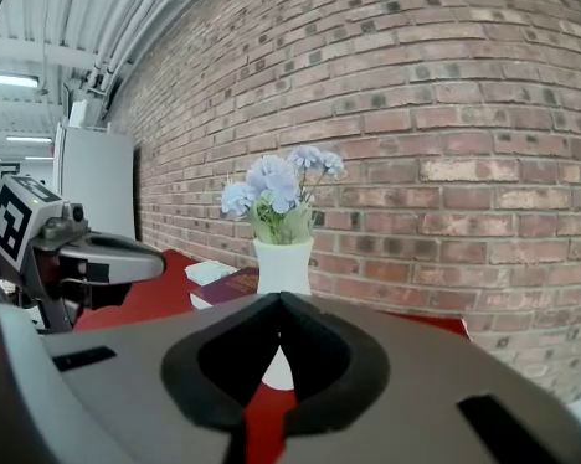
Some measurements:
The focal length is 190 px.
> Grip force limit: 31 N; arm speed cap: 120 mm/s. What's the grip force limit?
31 N.
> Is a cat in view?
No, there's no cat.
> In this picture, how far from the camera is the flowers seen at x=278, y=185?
20 cm
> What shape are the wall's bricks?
The bricks are rectangular.
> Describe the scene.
A white vase of pale blue flowers stands on a red surface in front of a brick wall, with a dark red book or box behind it. The gripper's dark fingertips are in the foreground, and another robot gripper with a black-and-white marker is on the left. Lights and pipes run along the ceiling at the upper left.
